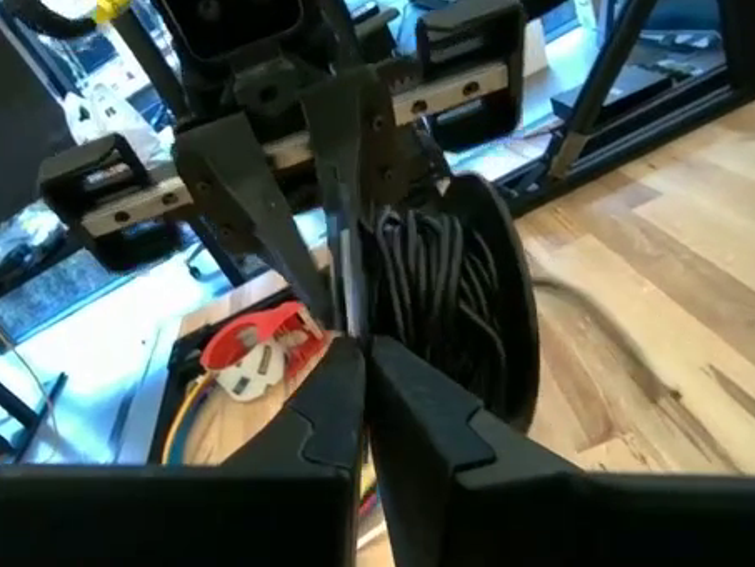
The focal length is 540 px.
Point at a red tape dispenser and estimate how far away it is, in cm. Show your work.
Position in the image: (260, 351)
Endpoints: (245, 314), (279, 379)
Apparent size = sqrt((279 - 245)^2 + (379 - 314)^2) = 73 px
Real size ≈ 8.5 cm
Distance = focal length * real size / apparent size = 540 * 8.5 / 73 = 62.9 cm
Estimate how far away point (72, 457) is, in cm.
238.9
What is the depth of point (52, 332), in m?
3.590
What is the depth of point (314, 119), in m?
0.182
